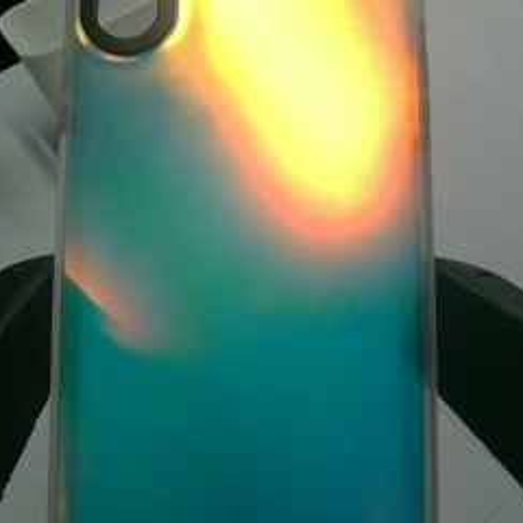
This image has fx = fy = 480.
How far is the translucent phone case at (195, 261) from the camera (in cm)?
8.2
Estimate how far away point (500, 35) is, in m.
0.360
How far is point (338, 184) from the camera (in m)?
0.081
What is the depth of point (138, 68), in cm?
8.3
